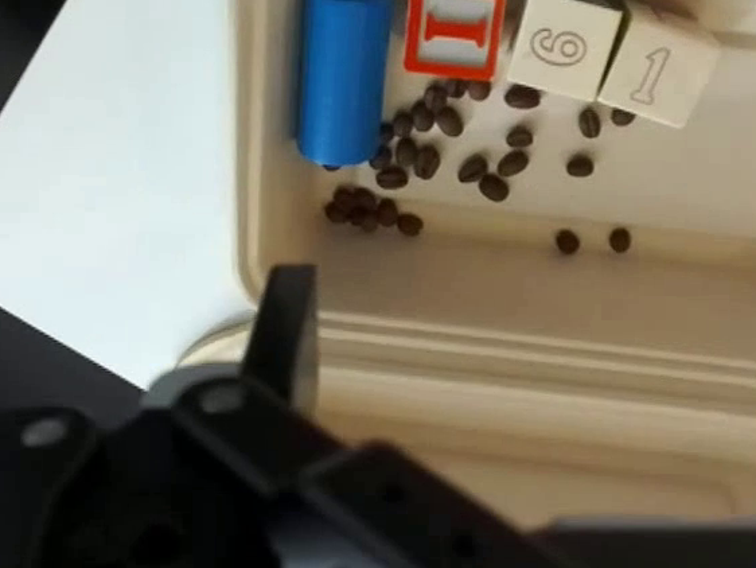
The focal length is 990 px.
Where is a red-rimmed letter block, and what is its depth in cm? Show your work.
Location: (454, 26)
Edge pixels: (407, 23), (500, 34)
Size in pixels = sqrt((500 - 407)**2 + (34 - 23)**2) = 94 px
Physical size ~ 2.9 cm
Depth = focal length * physical size / size in pixels = 990 * 2.9 / 94 = 30.5 cm
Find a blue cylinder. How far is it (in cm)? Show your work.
Location: (342, 69)
Edge pixels: (298, 65), (383, 75)
Size in pixels = sqrt((383 - 298)**2 + (75 - 65)**2) = 86 px
Physical size ~ 2.9 cm
Depth = focal length * physical size / size in pixels = 990 * 2.9 / 86 = 33.4 cm
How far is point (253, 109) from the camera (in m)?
0.327
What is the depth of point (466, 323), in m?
0.369
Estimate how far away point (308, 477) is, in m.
0.093
